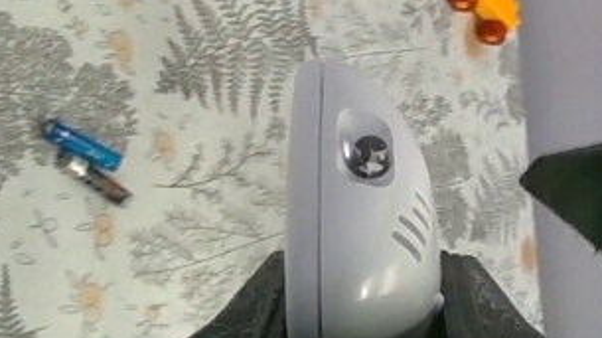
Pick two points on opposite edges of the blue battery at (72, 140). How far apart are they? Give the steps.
Actual span ~ 4.2 cm
Endpoints: (43, 125), (118, 165)
Apparent span = sqrt((118 - 43)**2 + (165 - 125)**2) = 85 px
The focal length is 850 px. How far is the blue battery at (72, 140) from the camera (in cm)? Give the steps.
Distance = focal length * actual span / apparent span = 850 * 4.2 / 85 = 42.0 cm
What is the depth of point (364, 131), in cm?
11.5
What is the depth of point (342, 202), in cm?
10.9
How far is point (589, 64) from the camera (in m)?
0.901
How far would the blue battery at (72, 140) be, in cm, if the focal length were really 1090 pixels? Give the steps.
Distance = focal length * actual span / apparent span = 1090 * 4.2 / 85 = 53.9 cm
